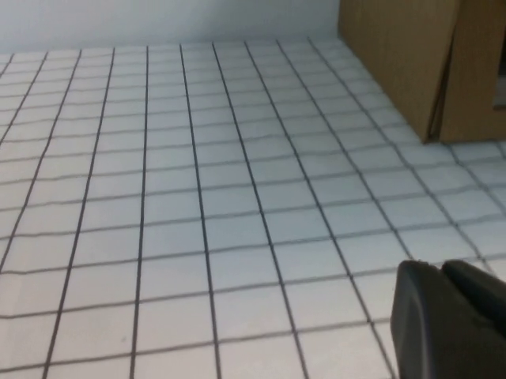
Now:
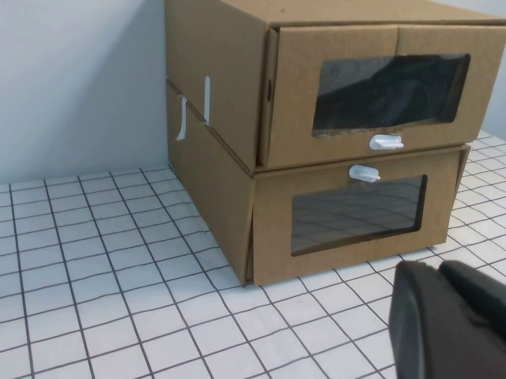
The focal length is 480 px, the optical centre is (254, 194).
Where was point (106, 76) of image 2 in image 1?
out of view
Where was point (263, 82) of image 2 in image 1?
out of view
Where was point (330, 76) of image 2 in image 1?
out of view
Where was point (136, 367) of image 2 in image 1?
[302, 198]
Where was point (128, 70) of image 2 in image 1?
out of view
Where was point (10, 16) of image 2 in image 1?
out of view
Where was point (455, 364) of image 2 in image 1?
on the gripper
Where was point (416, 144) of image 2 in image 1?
out of view
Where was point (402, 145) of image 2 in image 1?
out of view
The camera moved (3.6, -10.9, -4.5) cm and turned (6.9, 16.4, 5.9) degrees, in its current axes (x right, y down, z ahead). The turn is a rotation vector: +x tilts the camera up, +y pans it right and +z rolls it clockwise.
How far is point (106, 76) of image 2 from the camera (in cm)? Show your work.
In image 1: out of view, so can't triangulate
Depth by eye ~ 73.4 cm
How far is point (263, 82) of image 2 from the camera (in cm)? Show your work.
In image 1: out of view, so can't triangulate
Depth by eye ~ 45.7 cm
